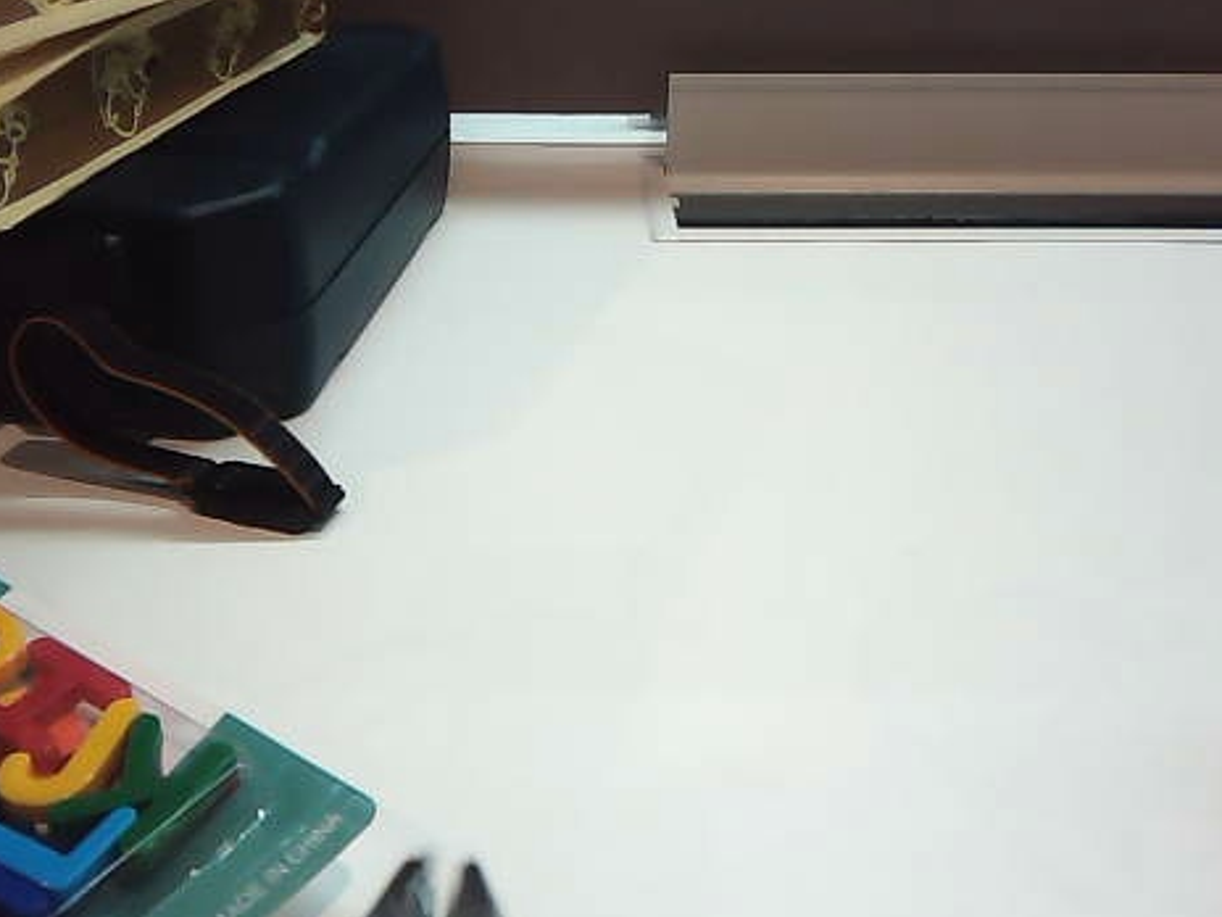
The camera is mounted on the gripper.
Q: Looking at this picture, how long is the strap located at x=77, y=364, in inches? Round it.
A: I'd put the strap located at x=77, y=364 at 5 inches.
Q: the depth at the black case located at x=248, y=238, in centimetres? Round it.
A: Somewhere near 41 centimetres.
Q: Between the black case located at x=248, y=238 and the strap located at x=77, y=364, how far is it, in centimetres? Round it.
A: roughly 7 centimetres
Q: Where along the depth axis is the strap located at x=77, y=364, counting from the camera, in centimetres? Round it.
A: 41 centimetres, roughly.
